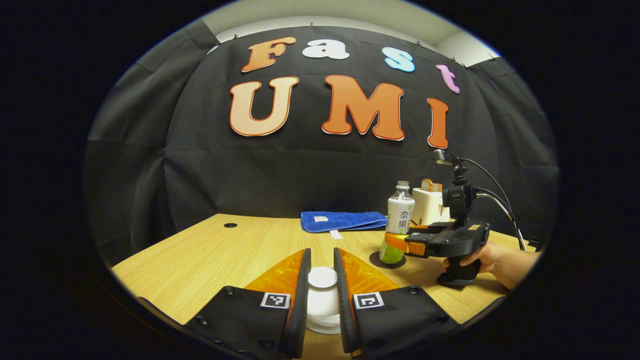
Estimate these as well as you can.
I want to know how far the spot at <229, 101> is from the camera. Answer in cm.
approx. 55.1 centimeters
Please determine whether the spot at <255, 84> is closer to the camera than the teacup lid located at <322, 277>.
no
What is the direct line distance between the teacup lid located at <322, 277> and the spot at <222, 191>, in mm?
approx. 688 millimeters
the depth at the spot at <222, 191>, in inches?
approx. 24.6 inches
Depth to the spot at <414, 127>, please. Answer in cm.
approx. 59.7 centimeters
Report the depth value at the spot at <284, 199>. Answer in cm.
approx. 66.4 centimeters
